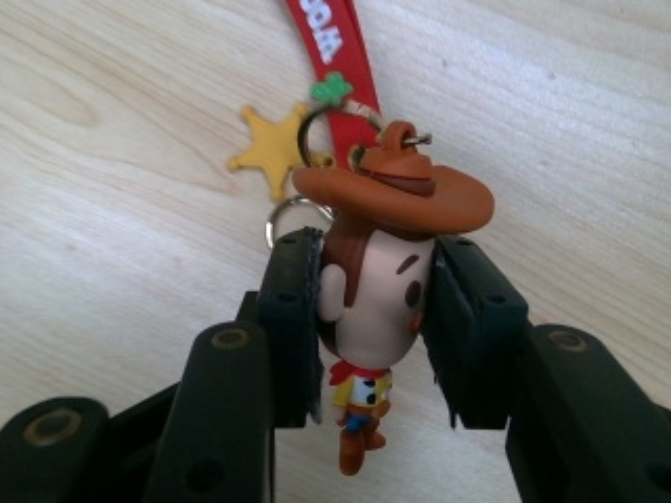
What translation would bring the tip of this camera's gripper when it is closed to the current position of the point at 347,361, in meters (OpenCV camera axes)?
(-0.006, 0.017, -0.016)

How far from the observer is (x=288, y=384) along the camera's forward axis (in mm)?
79

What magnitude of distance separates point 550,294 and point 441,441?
0.196ft

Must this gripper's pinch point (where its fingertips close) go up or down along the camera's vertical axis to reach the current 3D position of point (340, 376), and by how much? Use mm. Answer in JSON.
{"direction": "down", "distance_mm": 20}

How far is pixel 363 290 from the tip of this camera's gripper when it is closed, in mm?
22

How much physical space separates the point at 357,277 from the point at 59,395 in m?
0.119

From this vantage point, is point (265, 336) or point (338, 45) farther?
point (338, 45)

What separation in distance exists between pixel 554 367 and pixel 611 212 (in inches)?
3.93

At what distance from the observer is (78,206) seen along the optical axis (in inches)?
5.65

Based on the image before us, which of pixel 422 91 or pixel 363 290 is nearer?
pixel 363 290

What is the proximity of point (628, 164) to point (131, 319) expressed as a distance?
16.5 centimetres

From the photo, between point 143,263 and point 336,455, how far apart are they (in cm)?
8.9

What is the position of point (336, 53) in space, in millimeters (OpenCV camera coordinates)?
(0, -59, 135)

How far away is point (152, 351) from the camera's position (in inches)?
5.80

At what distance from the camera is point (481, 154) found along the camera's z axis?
0.466 ft

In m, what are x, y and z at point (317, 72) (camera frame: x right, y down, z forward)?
(-0.005, -0.054, 0.137)

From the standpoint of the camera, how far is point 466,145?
0.465 ft

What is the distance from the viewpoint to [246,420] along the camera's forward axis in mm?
56

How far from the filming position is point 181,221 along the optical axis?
0.471ft

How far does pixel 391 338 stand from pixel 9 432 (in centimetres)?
6.4

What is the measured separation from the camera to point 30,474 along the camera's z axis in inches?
1.94

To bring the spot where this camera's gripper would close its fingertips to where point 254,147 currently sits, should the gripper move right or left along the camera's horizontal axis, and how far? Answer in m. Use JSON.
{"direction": "left", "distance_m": 0.034}

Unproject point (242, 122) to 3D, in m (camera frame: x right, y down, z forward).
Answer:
(-0.029, -0.040, 0.141)

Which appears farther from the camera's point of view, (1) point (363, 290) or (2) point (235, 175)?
(2) point (235, 175)

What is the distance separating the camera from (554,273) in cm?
14.5
